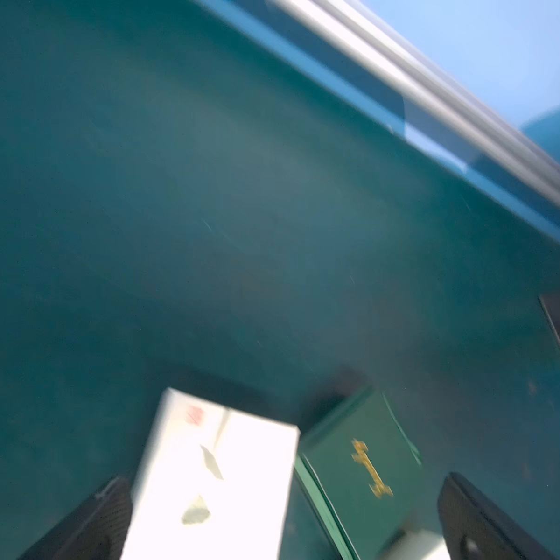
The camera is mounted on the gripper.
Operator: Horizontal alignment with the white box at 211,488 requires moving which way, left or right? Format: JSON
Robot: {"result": "left"}
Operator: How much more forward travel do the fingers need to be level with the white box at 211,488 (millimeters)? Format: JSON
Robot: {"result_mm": 47}
